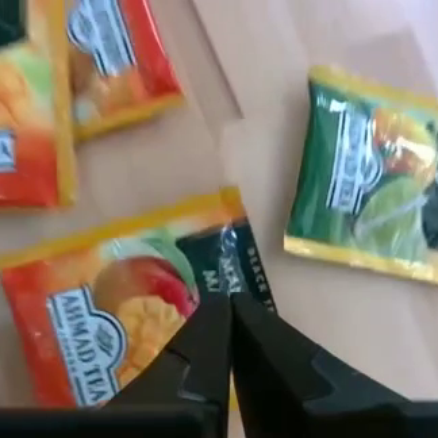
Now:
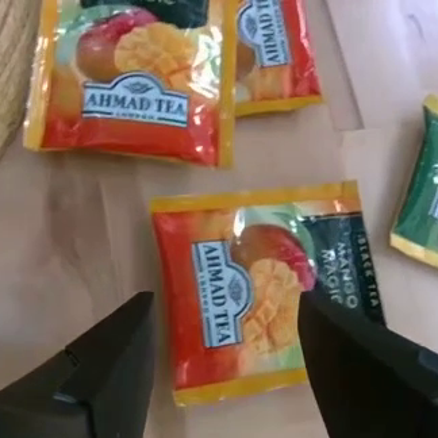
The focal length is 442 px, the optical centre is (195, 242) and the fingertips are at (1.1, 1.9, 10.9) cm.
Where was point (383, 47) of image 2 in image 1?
[254, 17]
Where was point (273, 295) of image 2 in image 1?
[150, 335]
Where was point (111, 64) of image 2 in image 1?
out of view
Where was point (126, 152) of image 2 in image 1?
out of view
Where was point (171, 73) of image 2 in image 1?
out of view
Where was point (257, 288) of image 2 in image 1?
[129, 333]
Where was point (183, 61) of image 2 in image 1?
[3, 91]
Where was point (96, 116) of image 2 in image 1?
out of view
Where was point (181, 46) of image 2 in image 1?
out of view
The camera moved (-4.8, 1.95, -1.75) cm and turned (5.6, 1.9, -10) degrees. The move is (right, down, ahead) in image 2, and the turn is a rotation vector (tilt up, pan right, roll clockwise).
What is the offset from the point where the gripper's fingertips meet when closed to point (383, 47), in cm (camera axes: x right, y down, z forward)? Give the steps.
In image 1: (254, 17)
Lens distortion: small
With the camera's turn undone = (254, 17) rotated by (-5.6, -1.9, 10) degrees = (270, 81)
Parallax in x = 270 - 383 = -113 px
Pixels from centre = 270 - 195 = 75 px
Depth = (focal length * move right - pixels from centre * move ahead) / parallax = (442 * (-4.8) - 75 * (-1.75)) / (-113) = (-2121.6 - (-131.25)) / (-113) = -1990.35 / (-113) = 17.6 cm
Right of the camera = (x - centre x) * depth / focal length = (383 - 195) * 17.6 / 442 = 7.5 cm
Down from the camera = (y - centre y) * depth / focal length = (47 - 242) * 17.6 / 442 = -7.8 cm
From the fingertips = (right, down, depth) - fingertips = (7.5, -7.8, 17.6) - (1.1, 1.9, 10.9) = (6.4, -9.7, 6.7) cm
Would the fingertips close on that exact spot? no
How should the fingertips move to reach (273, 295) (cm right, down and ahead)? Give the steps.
In image 1: (150, 335)
Lens distortion: small
With the camera's turn undone = (150, 335) rotated by (-5.6, -1.9, 10) degrees = (114, 371)
Parallax in x = 114 - 273 = -159 px
Pixels from centre = 114 - 195 = -81 px
Depth = (focal length * move right - pixels from centre * move ahead) / parallax = (442 * (-4.8) - (-81) * (-1.75)) / (-159) = (-2121.6 - 141.75) / (-159) = -2263.35 / (-159) = 14.2 cm
Right of the camera = (x - centre x) * depth / focal length = (273 - 195) * 14.2 / 442 = 2.5 cm
Down from the camera = (y - centre y) * depth / focal length = (295 - 242) * 14.2 / 442 = 1.7 cm
From the fingertips = (right, down, depth) - fingertips = (2.5, 1.7, 14.2) - (1.1, 1.9, 10.9) = (1.4, -0.2, 3.3) cm
Would the fingertips close on that exact spot? no
